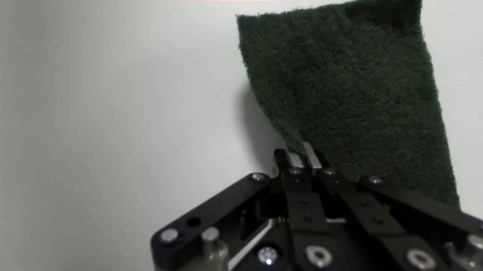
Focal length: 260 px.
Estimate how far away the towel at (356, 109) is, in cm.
16.1
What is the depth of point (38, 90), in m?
0.196
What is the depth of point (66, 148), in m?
0.198
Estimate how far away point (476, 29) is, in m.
0.173
